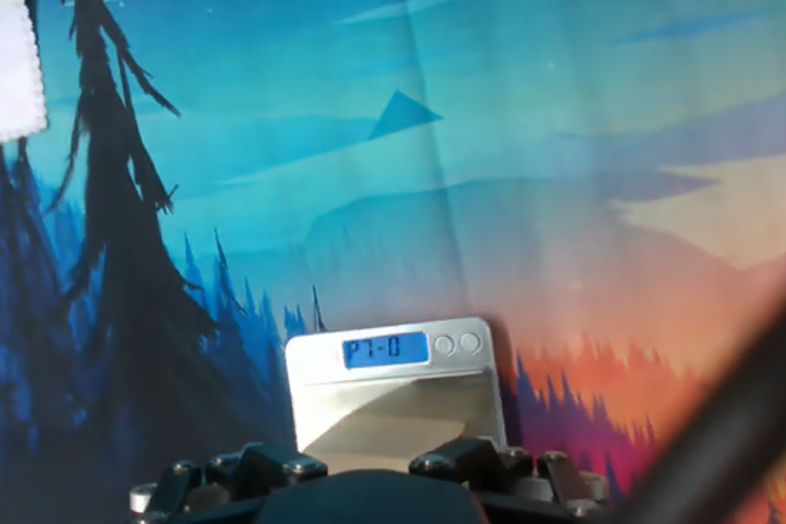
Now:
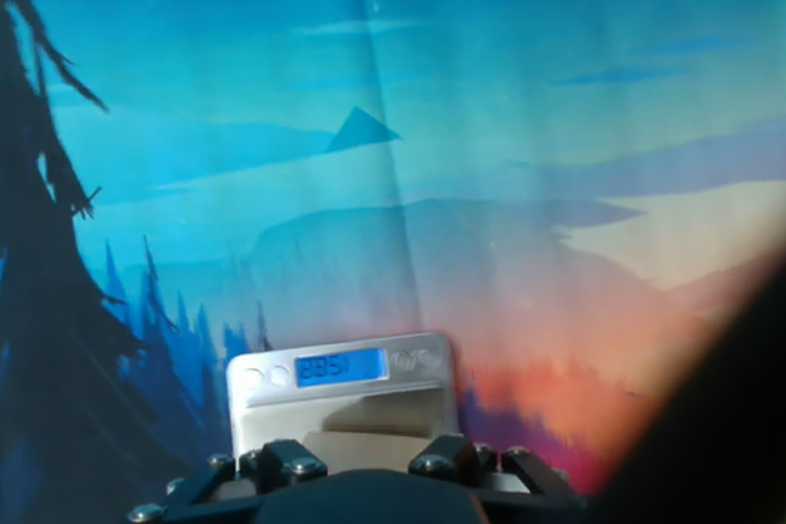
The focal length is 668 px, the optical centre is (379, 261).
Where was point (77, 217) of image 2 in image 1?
[161, 213]
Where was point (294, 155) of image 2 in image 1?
[340, 143]
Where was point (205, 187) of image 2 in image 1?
[263, 180]
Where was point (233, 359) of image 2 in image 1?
[290, 341]
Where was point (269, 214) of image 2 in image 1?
[319, 202]
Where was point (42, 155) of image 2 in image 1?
[130, 159]
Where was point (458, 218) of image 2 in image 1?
[504, 198]
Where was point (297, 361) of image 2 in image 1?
[345, 344]
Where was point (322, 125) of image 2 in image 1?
[365, 112]
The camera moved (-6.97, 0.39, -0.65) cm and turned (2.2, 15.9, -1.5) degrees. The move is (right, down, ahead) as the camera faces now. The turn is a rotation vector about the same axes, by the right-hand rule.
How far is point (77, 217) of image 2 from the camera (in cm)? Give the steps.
Same point in image 1: (161, 213)
Lens distortion: small
Without the rotation = (161, 213) rotated by (-2.2, -15.9, 1.5) degrees = (-69, 225)
Disparity in x = -69 - 77 = -146 px
Pixels from centre = -69 - 379 = -448 px
Depth = (focal length × move right - pixels from centre × move ahead) / disparity = (668 × (-6.97) - (-448) × (-0.65)) / (-146) = (-4655.96 - 291.2) / (-146) = -4947.16 / (-146) = 33.9 cm
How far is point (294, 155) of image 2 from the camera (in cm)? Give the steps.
Same point in image 1: (340, 143)
Lens distortion: small
Without the rotation = (340, 143) rotated by (-2.2, -15.9, 1.5) degrees = (150, 160)
Disparity in x = 150 - 294 = -144 px
Pixels from centre = 150 - 379 = -229 px
Depth = (focal length × move right - pixels from centre × move ahead) / disparity = (668 × (-6.97) - (-229) × (-0.65)) / (-144) = (-4655.96 - 148.85) / (-144) = -4804.81 / (-144) = 33.4 cm
